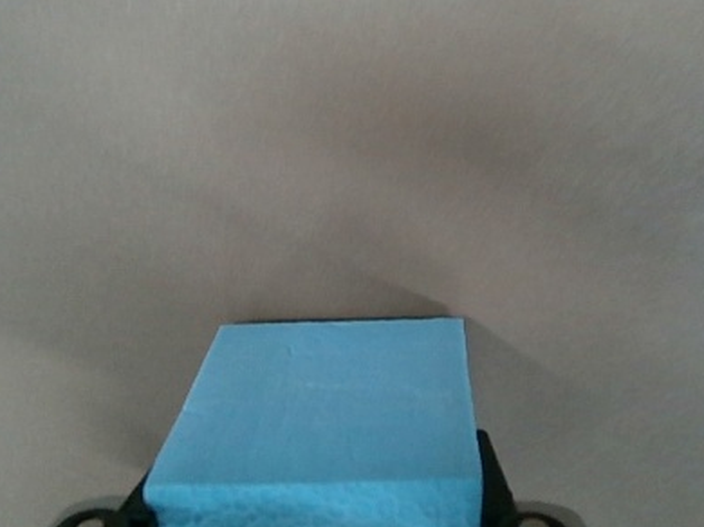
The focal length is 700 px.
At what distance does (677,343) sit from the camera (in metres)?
0.171

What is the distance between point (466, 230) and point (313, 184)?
0.125ft

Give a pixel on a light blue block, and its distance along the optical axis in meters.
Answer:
[316,486], 0.124 meters

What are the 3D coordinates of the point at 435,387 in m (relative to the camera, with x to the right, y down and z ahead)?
(0.018, 0.026, 0.148)

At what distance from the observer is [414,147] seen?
0.160m

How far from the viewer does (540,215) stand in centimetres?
16.3

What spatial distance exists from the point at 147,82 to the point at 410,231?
71 millimetres

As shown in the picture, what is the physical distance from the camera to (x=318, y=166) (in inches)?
6.45

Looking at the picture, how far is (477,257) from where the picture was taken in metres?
0.168

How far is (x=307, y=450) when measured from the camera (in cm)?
13.2

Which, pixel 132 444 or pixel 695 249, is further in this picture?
pixel 132 444

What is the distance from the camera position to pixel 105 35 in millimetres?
157

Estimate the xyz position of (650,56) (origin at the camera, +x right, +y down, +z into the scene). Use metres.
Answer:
(0.065, -0.045, 0.148)

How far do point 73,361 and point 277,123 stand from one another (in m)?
0.085

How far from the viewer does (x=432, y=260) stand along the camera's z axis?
170mm

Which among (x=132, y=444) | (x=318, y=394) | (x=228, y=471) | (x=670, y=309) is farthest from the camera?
(x=132, y=444)

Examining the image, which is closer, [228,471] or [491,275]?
[228,471]

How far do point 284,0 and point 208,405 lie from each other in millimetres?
88
